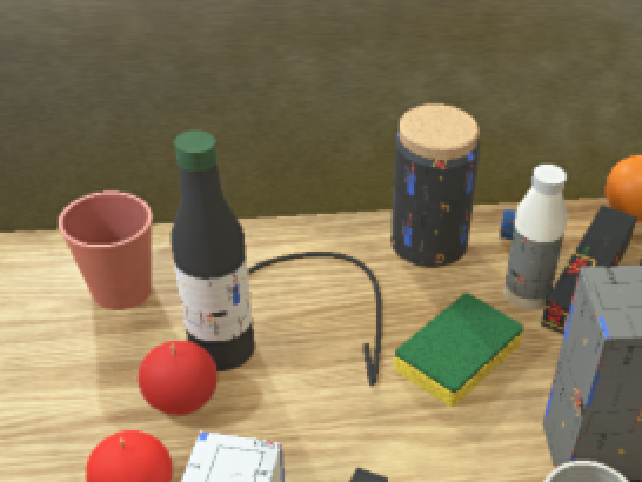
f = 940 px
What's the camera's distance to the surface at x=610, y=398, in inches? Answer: 27.1
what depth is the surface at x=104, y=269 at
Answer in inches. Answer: 35.7
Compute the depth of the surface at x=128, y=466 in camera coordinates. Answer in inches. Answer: 29.1
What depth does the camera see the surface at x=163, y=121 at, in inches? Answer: 53.5
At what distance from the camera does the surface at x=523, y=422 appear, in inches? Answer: 32.8
